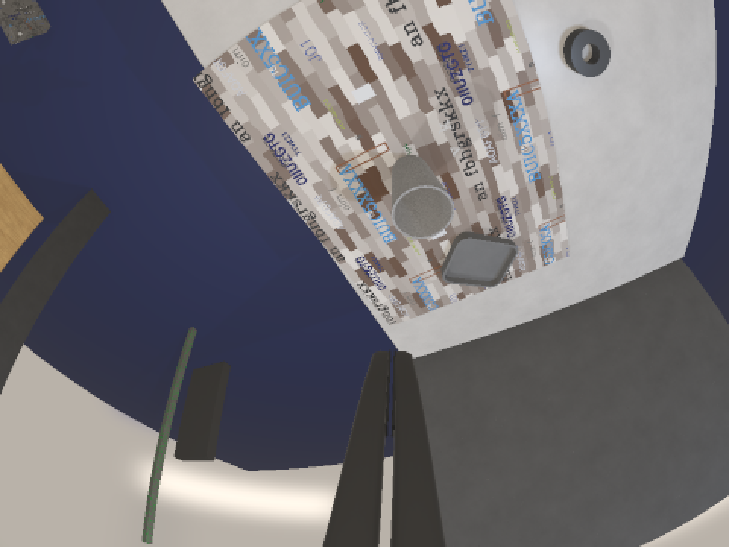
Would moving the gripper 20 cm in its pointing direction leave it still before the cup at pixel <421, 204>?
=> yes
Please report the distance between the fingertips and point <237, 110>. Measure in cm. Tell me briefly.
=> 40.7 cm from the fingertips.
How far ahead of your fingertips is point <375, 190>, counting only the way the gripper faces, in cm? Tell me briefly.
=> Roughly 39.8 cm.
